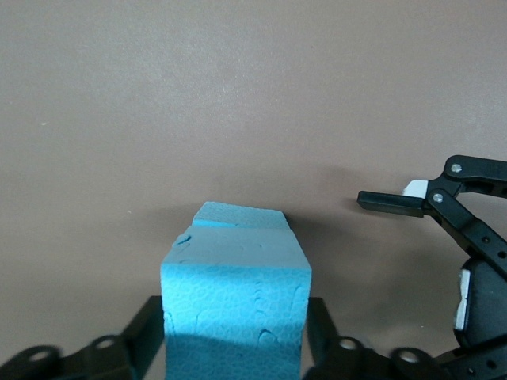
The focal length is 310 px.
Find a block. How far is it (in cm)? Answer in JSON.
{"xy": [236, 281], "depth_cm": 11.8}
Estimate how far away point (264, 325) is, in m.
0.122
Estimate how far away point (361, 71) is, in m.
0.225
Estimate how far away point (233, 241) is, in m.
0.150
